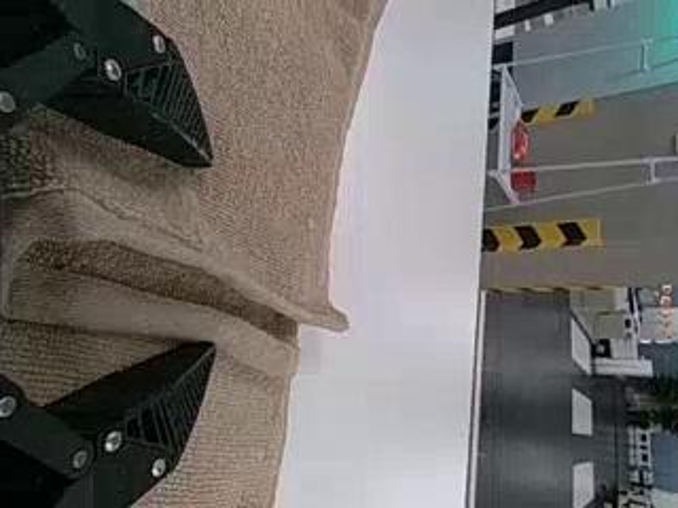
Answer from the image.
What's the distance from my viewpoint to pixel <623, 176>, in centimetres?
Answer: About 183.5 cm.
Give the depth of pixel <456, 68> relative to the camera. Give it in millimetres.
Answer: About 494 mm.
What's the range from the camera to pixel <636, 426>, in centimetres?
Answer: About 1121.5 cm.
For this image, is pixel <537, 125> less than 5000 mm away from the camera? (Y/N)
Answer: Y.
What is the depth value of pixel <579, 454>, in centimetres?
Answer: About 576.2 cm.
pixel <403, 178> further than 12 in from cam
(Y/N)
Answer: Y.
